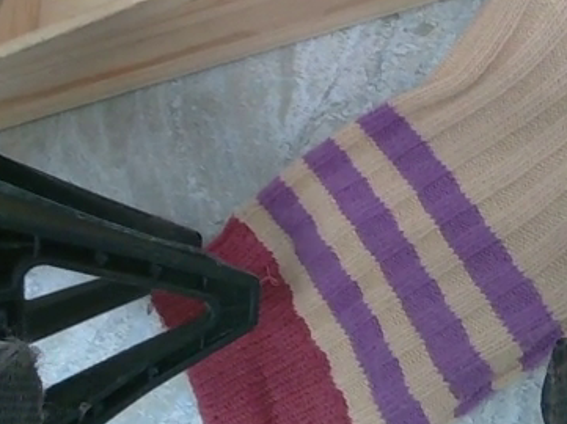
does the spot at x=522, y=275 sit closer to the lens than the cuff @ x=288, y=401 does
yes
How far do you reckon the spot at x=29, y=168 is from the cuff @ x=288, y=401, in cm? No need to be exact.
Straight line: 11 centimetres.
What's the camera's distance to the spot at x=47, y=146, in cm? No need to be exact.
The camera is 27 centimetres from the spot at x=47, y=146.
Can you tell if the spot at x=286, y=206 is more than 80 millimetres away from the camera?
yes
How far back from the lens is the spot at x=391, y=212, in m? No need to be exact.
The depth is 0.18 metres.
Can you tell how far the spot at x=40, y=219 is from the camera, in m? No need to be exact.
The spot at x=40, y=219 sits about 0.13 metres away.
